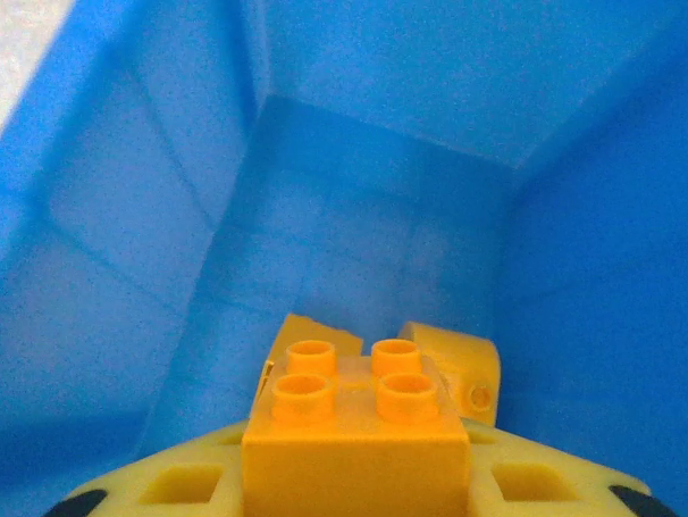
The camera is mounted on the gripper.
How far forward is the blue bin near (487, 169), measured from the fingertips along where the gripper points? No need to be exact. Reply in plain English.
For the fingertips to be even with the blue bin near (487, 169), the arm must advance 14cm.
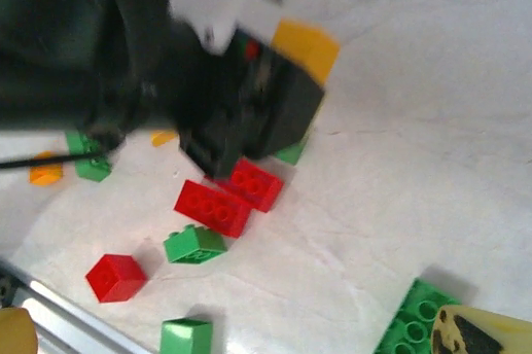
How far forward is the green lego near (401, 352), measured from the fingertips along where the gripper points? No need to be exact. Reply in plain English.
For the fingertips to be even with the green lego near (401, 352), the arm must advance 12cm.
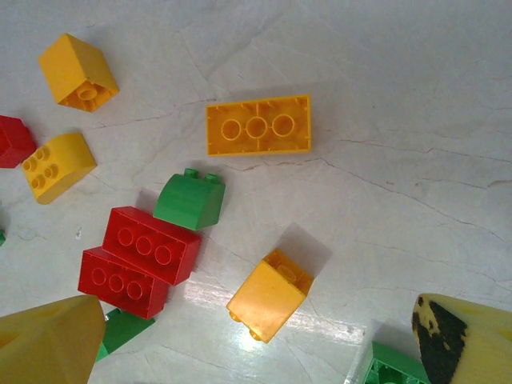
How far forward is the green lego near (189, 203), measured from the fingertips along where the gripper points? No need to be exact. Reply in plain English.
For the fingertips to be even with the green lego near (189, 203), the arm must advance 10cm.
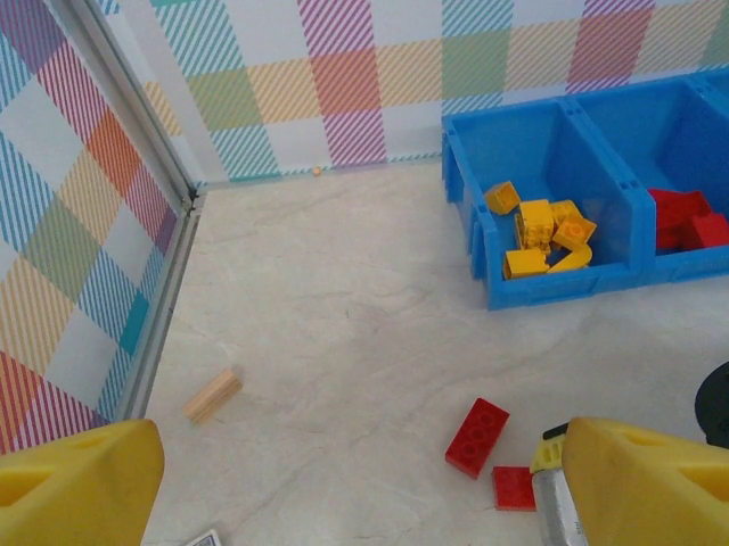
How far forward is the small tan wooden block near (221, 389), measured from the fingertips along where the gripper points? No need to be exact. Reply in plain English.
For the fingertips to be even with the small tan wooden block near (221, 389), the arm must advance 30cm.
